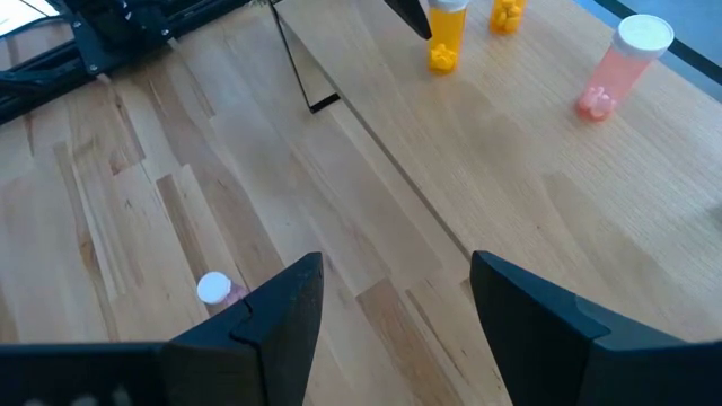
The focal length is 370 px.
I need to move sideways to line up with the pink medicine bottle located at (x=643, y=38), and the move is 13.2 cm right.
The distance from the camera to the pink medicine bottle located at (x=643, y=38) is 18.7 cm.
According to the wrist camera, the pink medicine bottle located at (x=643, y=38) sits relative to the claw's center line at 7.0 cm up.
